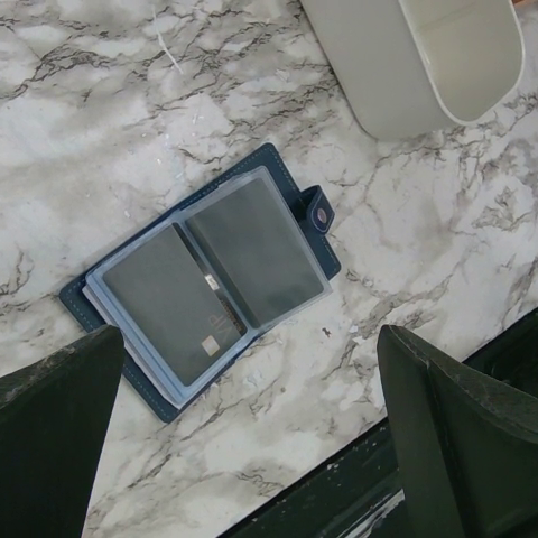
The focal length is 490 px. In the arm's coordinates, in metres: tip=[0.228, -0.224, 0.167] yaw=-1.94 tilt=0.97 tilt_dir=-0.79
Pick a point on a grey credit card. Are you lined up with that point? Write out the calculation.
Grey credit card: pixel (157, 283)
Going straight down, the gripper lands at: (128, 304)
Gap right in the picture: about 0.016 m
Gap up in the picture: about 0.013 m
Picture right, in the arm's axes = (cos(yaw), sin(yaw)) = (cos(-1.94), sin(-1.94)) = (-0.361, -0.933)
Picture up, in the arm's axes = (-sin(yaw), cos(yaw)) = (0.933, -0.361)
Move = gap right * picture right + gap up * picture up = 0.016 * (-0.361, -0.933) + 0.013 * (0.933, -0.361) = (0.006, -0.020) m
New position = tip + move = (0.228, -0.224) + (0.006, -0.020) = (0.234, -0.244) m
Distance to move = sqrt(0.006^2 + (-0.020)^2) = 0.021 m
Lined up (within 0.02 m)? 0.021 >= 0.02, so no
